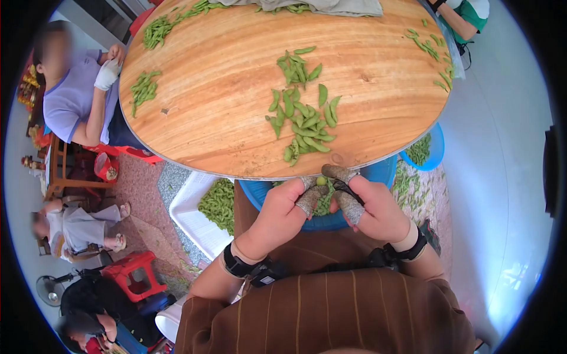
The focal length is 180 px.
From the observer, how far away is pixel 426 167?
3.225 feet

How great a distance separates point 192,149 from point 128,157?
1.45 m

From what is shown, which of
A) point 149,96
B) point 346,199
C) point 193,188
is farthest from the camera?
point 193,188

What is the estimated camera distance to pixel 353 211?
0.21 meters

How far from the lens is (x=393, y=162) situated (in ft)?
1.33

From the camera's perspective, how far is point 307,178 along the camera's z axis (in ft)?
0.82

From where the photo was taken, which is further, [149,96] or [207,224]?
[207,224]

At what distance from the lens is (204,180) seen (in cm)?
87.4

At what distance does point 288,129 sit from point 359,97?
0.15 meters

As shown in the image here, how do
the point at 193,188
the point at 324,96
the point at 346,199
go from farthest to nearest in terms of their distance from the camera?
the point at 193,188, the point at 324,96, the point at 346,199

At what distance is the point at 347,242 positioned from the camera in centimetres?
32.0

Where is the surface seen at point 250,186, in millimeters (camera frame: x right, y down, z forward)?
(-74, 35, 433)

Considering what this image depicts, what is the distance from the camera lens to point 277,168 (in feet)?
0.97

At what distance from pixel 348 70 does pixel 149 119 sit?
0.45 meters

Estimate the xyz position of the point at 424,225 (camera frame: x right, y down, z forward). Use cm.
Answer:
(102.1, 38.0, 95.1)

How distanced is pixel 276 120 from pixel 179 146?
0.638 feet

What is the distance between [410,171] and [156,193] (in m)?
1.81

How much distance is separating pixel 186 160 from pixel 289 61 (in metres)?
0.27

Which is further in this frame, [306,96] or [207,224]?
[207,224]

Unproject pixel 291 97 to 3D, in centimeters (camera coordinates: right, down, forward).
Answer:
(1.9, -12.9, 29.8)

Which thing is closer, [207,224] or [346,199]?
[346,199]

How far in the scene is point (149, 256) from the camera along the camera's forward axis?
110.0 cm

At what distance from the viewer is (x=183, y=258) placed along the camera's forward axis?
3.582 feet
